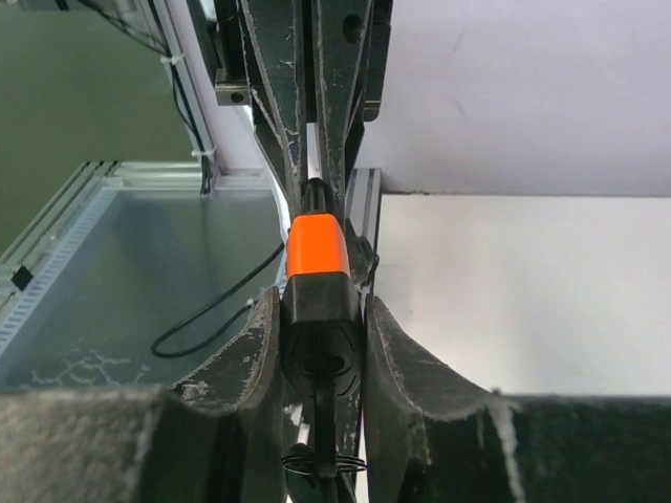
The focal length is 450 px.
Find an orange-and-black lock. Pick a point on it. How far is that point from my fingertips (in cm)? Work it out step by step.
Where the fingertips would meet: at (329, 303), depth ≈ 14.9 cm
Orange-and-black lock: at (322, 325), depth ≈ 11.2 cm
Forward = object depth − fingertip depth = 11.2 − 14.9 = -3.7 cm
Right of the fingertips ≈ -0.1 cm
Down from the fingertips ≈ 0.1 cm
Distance = √(forward² + right² + down²) = √((-3.7)² + (-0.1)² + 0.1²) = 3.7 cm
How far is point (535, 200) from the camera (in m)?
0.691
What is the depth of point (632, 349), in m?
0.500
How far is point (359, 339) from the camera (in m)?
0.116
